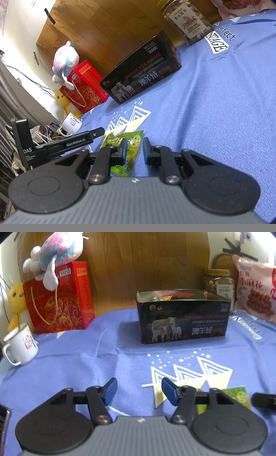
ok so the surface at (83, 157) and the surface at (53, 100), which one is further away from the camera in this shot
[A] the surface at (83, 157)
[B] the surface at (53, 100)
[B]
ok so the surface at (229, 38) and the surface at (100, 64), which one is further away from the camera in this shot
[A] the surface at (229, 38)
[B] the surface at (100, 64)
[B]
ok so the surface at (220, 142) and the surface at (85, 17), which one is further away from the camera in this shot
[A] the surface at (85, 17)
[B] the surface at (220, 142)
[A]
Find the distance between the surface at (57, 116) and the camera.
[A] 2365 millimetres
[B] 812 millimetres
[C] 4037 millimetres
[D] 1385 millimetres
[B]
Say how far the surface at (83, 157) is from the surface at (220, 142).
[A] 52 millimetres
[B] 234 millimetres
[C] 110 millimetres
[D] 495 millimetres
[C]
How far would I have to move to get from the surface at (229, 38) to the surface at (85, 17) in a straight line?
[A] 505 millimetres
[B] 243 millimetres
[A]
